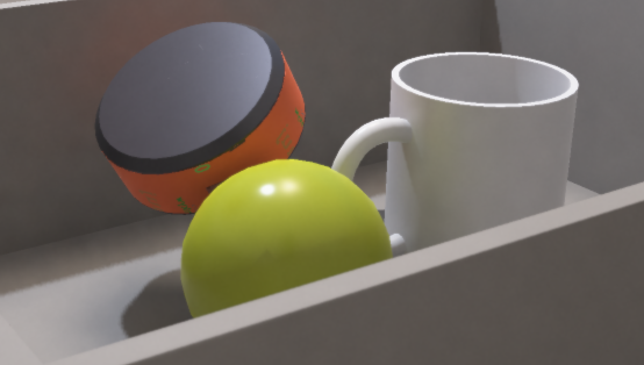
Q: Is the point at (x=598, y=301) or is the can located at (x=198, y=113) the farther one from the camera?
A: can located at (x=198, y=113)
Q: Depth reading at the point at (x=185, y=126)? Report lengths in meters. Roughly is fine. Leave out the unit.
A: 0.43
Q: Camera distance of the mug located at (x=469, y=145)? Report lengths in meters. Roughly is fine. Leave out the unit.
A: 0.44
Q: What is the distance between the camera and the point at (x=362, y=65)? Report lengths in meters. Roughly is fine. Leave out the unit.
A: 0.60
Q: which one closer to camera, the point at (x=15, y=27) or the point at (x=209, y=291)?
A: point at (x=209, y=291)
